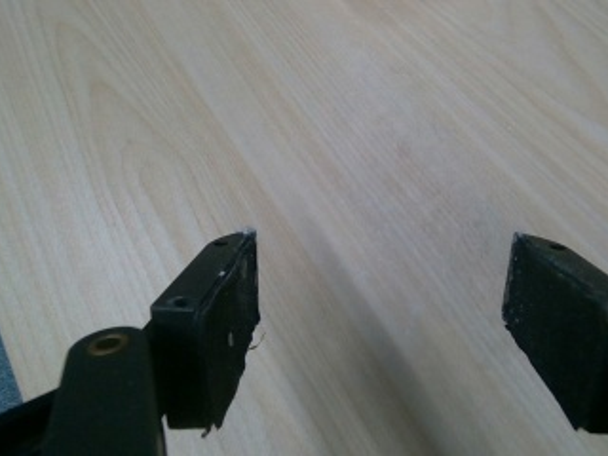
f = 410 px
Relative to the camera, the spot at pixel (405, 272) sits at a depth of 0.147 metres.
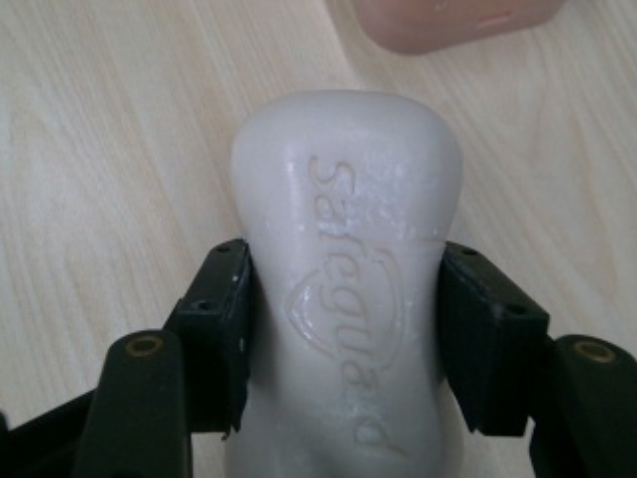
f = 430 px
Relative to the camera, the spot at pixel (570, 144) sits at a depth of 0.169 metres.
